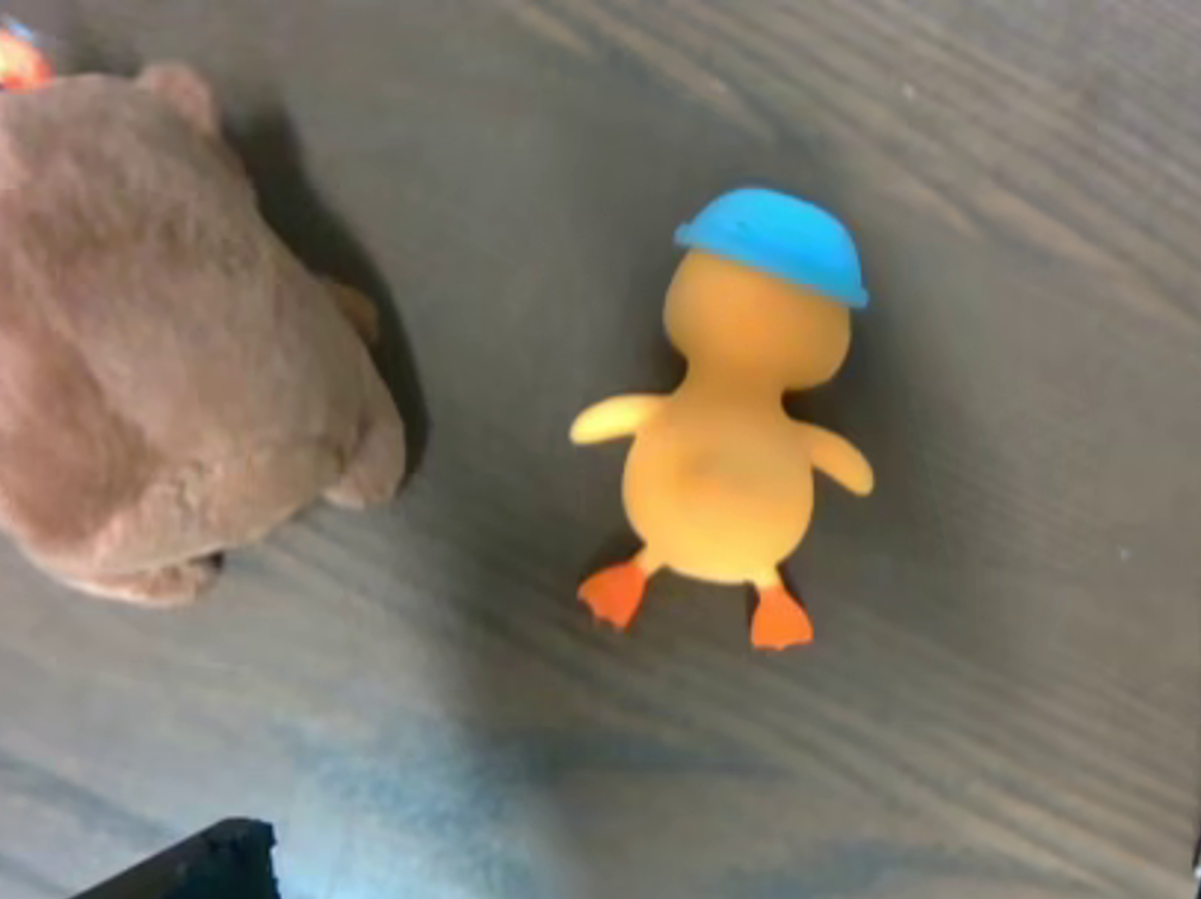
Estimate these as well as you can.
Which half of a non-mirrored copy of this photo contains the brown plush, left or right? Left.
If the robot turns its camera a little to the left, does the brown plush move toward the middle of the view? Yes.
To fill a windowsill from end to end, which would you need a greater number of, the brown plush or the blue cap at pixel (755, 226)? The blue cap.
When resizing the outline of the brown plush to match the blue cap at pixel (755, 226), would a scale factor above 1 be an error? Yes.
